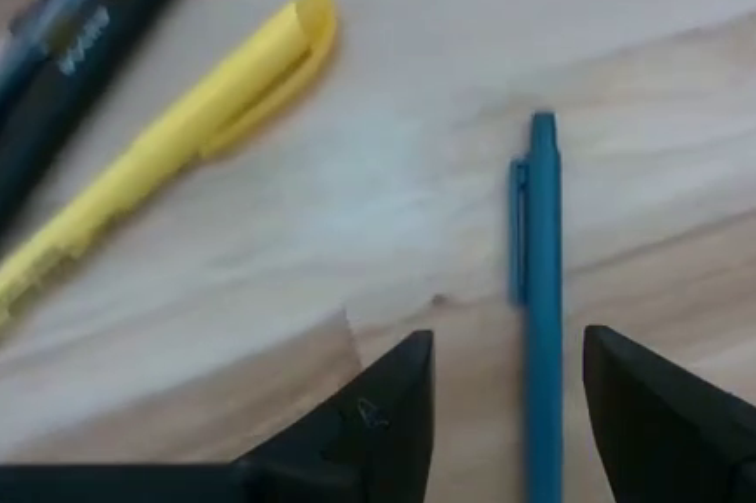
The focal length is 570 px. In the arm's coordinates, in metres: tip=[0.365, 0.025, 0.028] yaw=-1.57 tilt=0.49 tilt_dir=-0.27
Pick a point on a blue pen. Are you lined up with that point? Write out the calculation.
Blue pen: pixel (540, 319)
Going straight down, the gripper lands at: (475, 345)
Error right in the image ≈ 0.016 m
Error up in the image ≈ 0.007 m
Image right, in the arm's axes = (cos(yaw), sin(yaw)) = (cos(-1.57), sin(-1.57)) = (0.001, -1.000)
Image up, in the arm's axes = (-sin(yaw), cos(yaw)) = (1.000, 0.001)
Move = error right * image right + error up * image up = 0.016 * (0.001, -1.000) + 0.007 * (1.000, 0.001) = (0.007, -0.016) m
Target = tip + move = (0.365, 0.025) + (0.007, -0.016) = (0.372, 0.009) m
Length of the move = sqrt(0.007^2 + (-0.016)^2) = 0.017 m
Lined up (within 0.02 m)? 0.017 < 0.02, so yes
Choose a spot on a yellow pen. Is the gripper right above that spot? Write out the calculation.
Yellow pen: pixel (138, 181)
Going straight down, the gripper lands at: (475, 345)
Error right in the image ≈ -0.083 m
Error up in the image ≈ 0.040 m
Image right, in the arm's axes = (cos(yaw), sin(yaw)) = (cos(-1.57), sin(-1.57)) = (0.001, -1.000)
Image up, in the arm's axes = (-sin(yaw), cos(yaw)) = (1.000, 0.001)
Move = error right * image right + error up * image up = -0.083 * (0.001, -1.000) + 0.040 * (1.000, 0.001) = (0.040, 0.083) m
Target = tip + move = (0.365, 0.025) + (0.040, 0.083) = (0.405, 0.108) m
Length of the move = sqrt(0.040^2 + 0.083^2) = 0.092 m
Lined up (within 0.02 m)? 0.092 >= 0.02, so no
